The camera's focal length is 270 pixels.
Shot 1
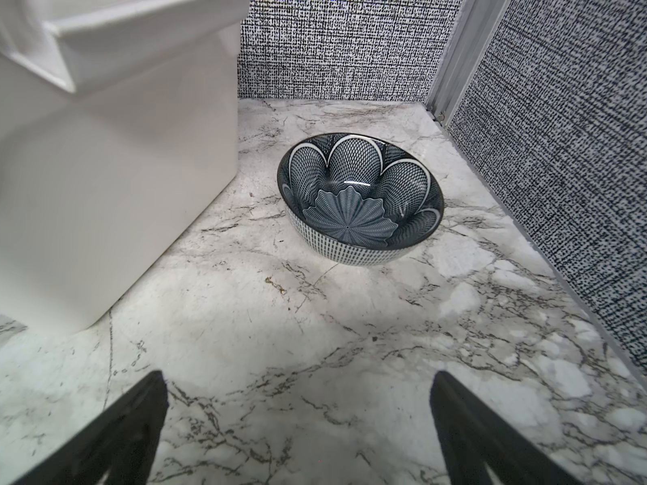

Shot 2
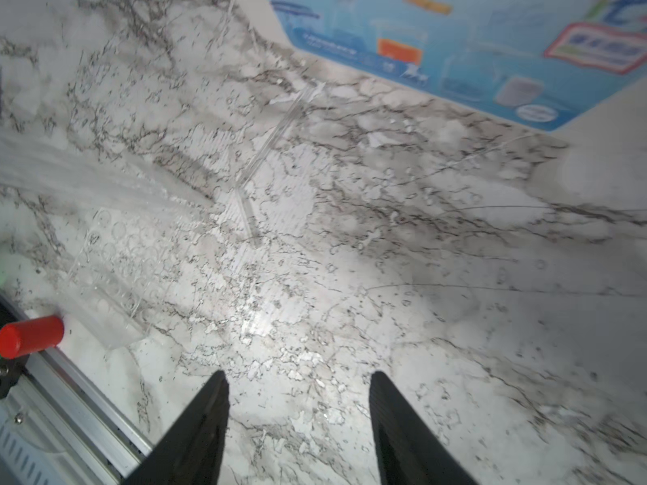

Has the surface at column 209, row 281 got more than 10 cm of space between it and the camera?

Yes.

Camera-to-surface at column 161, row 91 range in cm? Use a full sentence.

The surface at column 161, row 91 sits 24.4 cm from the camera.

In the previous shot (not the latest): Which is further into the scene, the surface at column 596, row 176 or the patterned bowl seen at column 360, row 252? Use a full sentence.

Seen from the camera, of the surface at column 596, row 176 and the patterned bowl seen at column 360, row 252 the further one is the surface at column 596, row 176.

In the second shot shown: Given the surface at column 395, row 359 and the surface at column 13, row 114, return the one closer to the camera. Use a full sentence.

Checking the surface at column 395, row 359 against the surface at column 13, row 114, the one with less depth is the surface at column 395, row 359.

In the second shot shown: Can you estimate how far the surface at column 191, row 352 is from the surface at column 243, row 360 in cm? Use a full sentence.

From the surface at column 243, row 360 to the surface at column 191, row 352 it is 4.9 cm.

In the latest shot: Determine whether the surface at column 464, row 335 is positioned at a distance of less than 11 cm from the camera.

No.

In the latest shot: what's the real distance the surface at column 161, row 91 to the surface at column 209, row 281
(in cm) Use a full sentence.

The distance of the surface at column 161, row 91 from the surface at column 209, row 281 is about 17.9 cm.

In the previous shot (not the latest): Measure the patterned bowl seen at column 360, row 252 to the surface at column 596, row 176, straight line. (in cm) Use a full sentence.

The estimated distance from the surface at column 596, row 176 to the patterned bowl seen at column 360, row 252 is 27.3 cm.

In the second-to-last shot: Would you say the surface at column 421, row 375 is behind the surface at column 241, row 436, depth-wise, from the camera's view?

Yes.

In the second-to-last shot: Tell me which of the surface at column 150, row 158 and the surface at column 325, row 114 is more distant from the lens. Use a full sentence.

From the camera's viewpoint, the farther of the surface at column 150, row 158 and the surface at column 325, row 114 is the surface at column 325, row 114.

